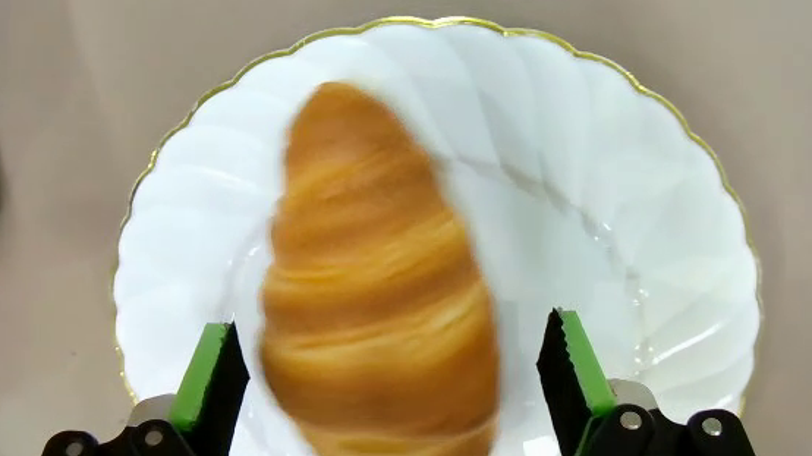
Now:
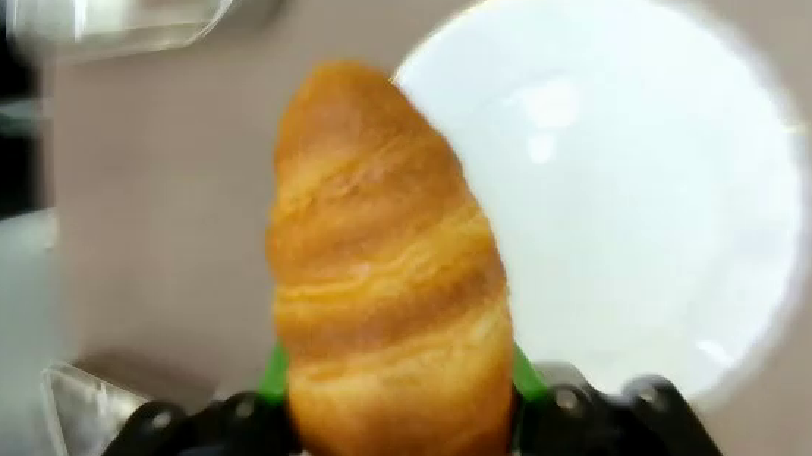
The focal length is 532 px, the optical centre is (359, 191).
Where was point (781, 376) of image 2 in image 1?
[779, 425]
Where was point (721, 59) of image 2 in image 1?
[551, 85]
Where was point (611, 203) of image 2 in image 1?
hidden
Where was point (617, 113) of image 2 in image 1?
hidden
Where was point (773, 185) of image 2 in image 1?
[700, 238]
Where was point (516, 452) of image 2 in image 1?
on the gripper
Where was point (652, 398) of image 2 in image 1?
on the gripper
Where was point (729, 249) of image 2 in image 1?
[655, 344]
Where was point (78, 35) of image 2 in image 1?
out of view
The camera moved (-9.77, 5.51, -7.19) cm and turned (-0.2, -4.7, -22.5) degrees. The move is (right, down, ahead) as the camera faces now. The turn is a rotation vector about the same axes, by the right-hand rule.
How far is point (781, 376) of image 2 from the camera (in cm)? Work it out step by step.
In image 1: (779, 425)
Lens distortion: too large to triangulate
Estimated depth ≈ 21.2 cm
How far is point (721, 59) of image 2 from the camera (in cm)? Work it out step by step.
In image 1: (551, 85)
Lens distortion: too large to triangulate
Estimated depth ≈ 19.7 cm
